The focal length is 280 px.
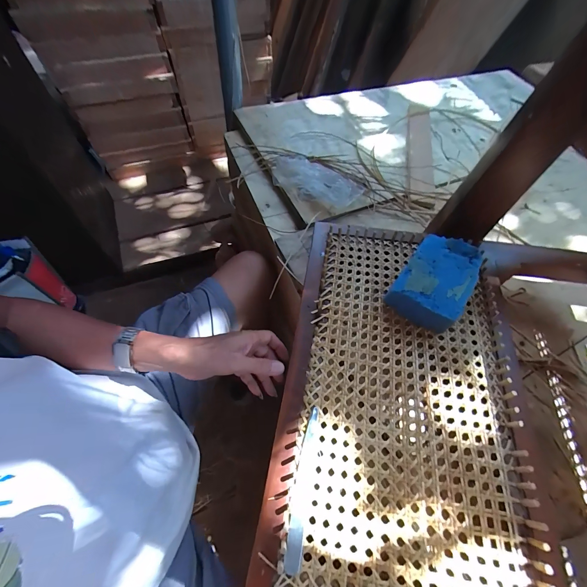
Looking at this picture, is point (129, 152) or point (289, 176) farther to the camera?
point (129, 152)

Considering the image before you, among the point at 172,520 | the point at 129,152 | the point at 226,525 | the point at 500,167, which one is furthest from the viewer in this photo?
the point at 129,152

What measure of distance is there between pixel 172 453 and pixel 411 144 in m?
0.827

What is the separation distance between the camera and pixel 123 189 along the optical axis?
1.266 meters

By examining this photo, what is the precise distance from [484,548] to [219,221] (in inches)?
48.32

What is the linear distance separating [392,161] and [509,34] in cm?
143.5

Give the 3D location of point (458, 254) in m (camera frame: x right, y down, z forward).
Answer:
(0.238, -0.057, 0.406)

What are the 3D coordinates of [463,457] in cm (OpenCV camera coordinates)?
(19.1, 18.5, 31.7)

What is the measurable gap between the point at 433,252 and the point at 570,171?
634 millimetres

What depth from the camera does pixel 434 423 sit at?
335 mm

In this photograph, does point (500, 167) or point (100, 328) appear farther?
point (500, 167)

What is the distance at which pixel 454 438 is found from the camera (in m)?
0.326

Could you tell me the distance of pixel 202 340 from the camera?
0.356 m

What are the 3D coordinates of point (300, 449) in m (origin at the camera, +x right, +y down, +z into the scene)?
(0.008, 0.180, 0.323)

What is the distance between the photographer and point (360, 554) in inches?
10.87

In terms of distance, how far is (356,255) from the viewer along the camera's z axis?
468 mm

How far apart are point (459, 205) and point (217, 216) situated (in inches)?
40.05

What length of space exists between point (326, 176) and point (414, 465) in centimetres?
47.8

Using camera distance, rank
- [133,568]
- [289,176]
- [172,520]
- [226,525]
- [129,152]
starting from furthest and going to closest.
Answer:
[129,152] > [226,525] > [289,176] > [172,520] > [133,568]

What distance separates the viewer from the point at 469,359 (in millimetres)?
375

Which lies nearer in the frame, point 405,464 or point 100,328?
point 405,464

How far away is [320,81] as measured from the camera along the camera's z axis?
2253mm

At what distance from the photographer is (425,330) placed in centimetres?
39.6
